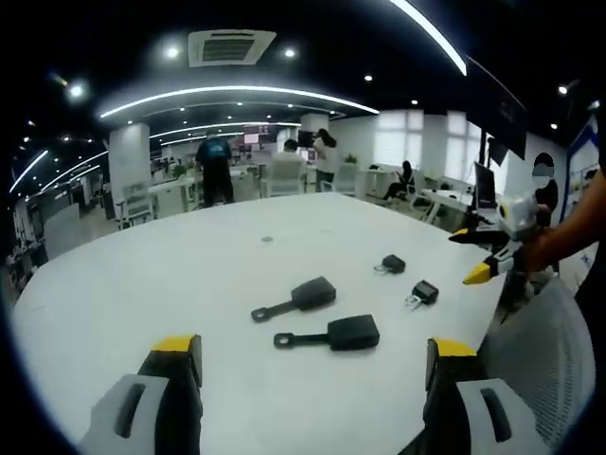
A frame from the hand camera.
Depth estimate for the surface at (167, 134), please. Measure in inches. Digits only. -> 149.0
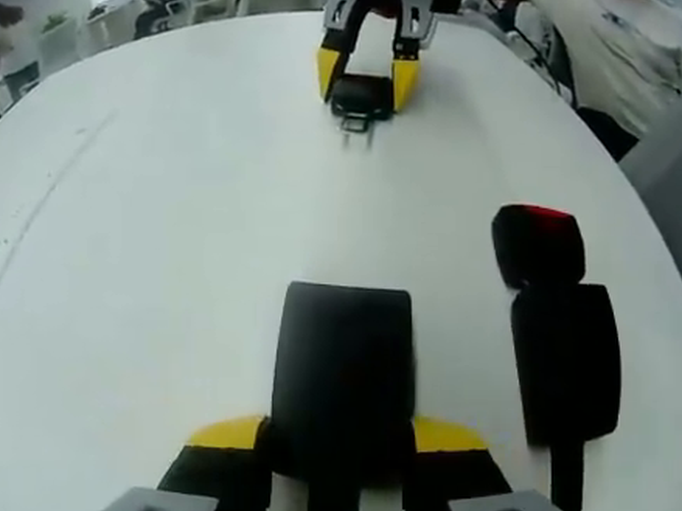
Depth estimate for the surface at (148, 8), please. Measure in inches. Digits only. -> 89.7
